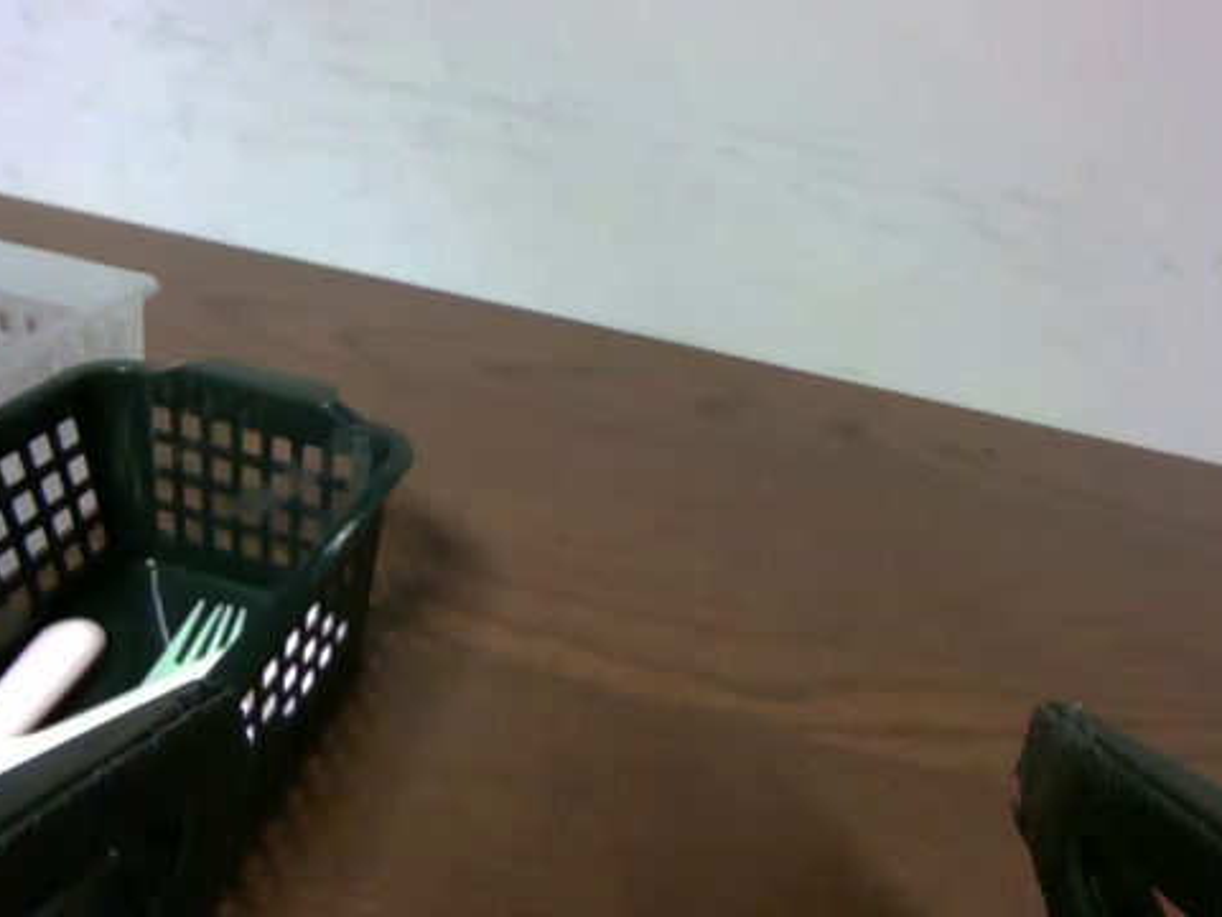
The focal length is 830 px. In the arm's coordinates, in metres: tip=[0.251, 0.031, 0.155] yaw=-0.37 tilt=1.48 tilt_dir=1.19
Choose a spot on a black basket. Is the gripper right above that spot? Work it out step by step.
Black basket: pixel (100, 485)
Spot straight below the gripper: below the image
Error right in the image ~ -0.185 m
Error up in the image ~ 0.191 m
Image right, in the arm's axes = (cos(yaw), sin(yaw)) = (cos(-0.37), sin(-0.37)) = (0.932, -0.362)
Image up, in the arm's axes = (-sin(yaw), cos(yaw)) = (0.362, 0.932)
Move = error right * image right + error up * image up = -0.185 * (0.932, -0.362) + 0.191 * (0.362, 0.932) = (-0.103, 0.245) m
Target = tip + move = (0.251, 0.031) + (-0.103, 0.245) = (0.148, 0.276) m
Distance to move = sqrt((-0.103)**2 + 0.245**2) = 0.266 m
Lined up (within 0.02 m)? 0.266 >= 0.02, so no
